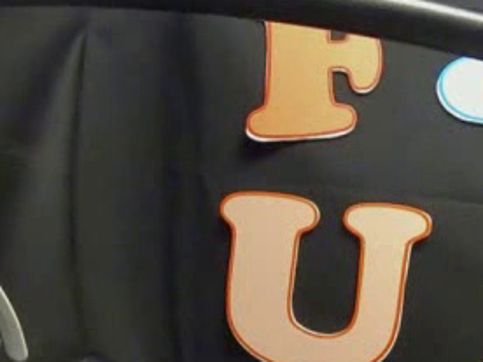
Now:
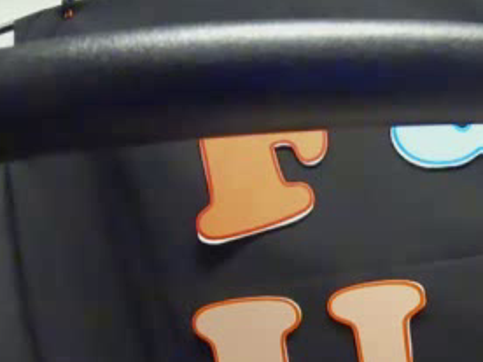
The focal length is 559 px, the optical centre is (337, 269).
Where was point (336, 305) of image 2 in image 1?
[352, 217]
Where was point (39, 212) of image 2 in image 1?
[104, 82]
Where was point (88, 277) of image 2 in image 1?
[134, 153]
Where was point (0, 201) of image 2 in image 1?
[73, 66]
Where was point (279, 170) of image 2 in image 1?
[331, 90]
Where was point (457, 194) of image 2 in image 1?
[482, 148]
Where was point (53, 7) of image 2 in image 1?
out of view
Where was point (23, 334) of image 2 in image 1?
[63, 192]
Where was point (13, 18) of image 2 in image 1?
out of view
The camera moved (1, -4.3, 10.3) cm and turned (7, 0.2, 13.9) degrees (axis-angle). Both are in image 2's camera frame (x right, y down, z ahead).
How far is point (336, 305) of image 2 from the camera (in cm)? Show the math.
Same point in image 1: (352, 217)
Lens distortion: too large to triangulate
Depth ≈ 80.6 cm
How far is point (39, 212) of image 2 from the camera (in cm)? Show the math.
Same point in image 1: (104, 82)
Lens distortion: too large to triangulate
Depth ≈ 87.5 cm
